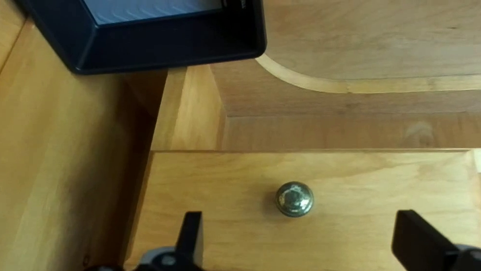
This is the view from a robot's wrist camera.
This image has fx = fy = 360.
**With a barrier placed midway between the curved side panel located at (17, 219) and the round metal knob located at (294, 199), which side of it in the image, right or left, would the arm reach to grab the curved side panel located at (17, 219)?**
Left.

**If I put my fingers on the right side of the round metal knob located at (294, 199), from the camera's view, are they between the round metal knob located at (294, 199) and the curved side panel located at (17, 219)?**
No.

